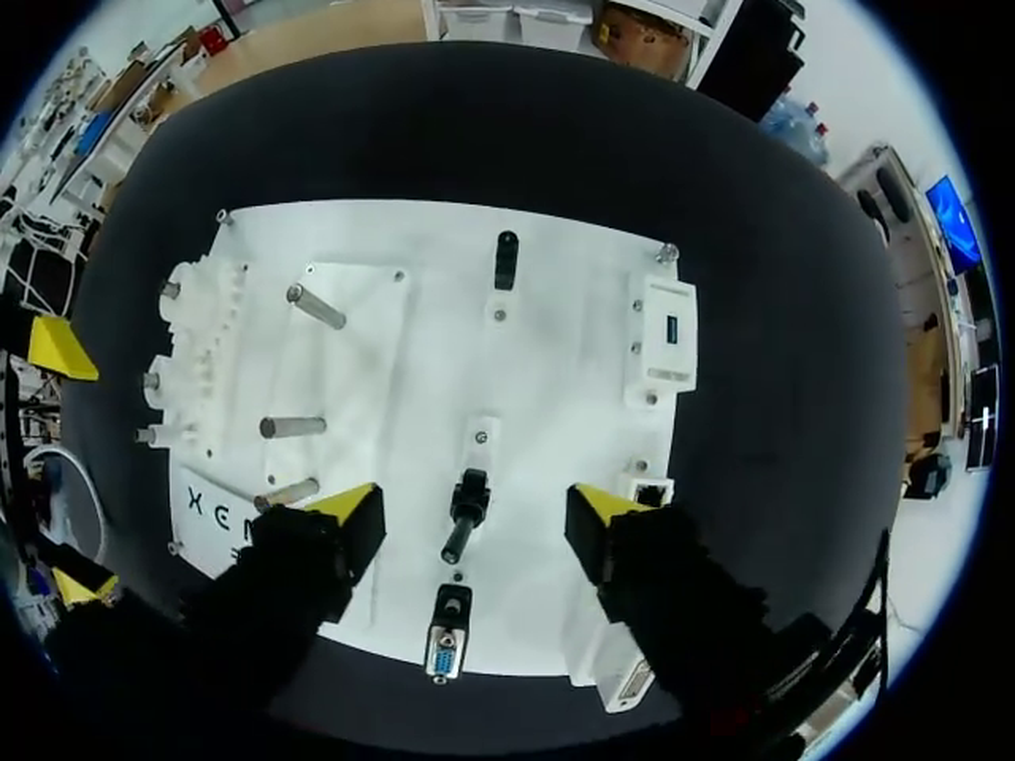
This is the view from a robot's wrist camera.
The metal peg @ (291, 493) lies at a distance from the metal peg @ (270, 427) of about 33 mm.
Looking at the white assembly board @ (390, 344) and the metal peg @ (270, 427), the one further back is the white assembly board.
